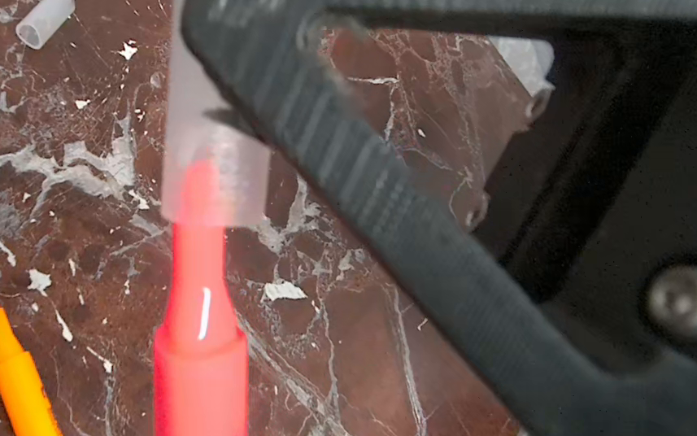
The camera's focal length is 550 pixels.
How far does the spot at pixel (84, 37) lie from the point of view of this shot? Report lengths in inches. Use a full sentence.
From the lens, the spot at pixel (84, 37) is about 10.9 in away.
From the camera's point of view, is the spot at pixel (117, 124) more than 6 in away?
yes
distance camera the spot at pixel (35, 344)
Report lengths in inches. Use a full sentence.
The z-distance from the camera to the spot at pixel (35, 344) is 8.1 in.
Tell which is farther away: the spot at pixel (337, 146) or the spot at pixel (425, 388). Use a full sentence.
Looking at the spot at pixel (337, 146) and the spot at pixel (425, 388), the one further back is the spot at pixel (425, 388).
quick q: the spot at pixel (442, 283) under 2 in from the cam?
no
If I'm looking through this camera, how far away is the spot at pixel (546, 399)? Report lengths in inches. Use a full sentence.
Measured from the camera, the spot at pixel (546, 399) is 2.7 in away.
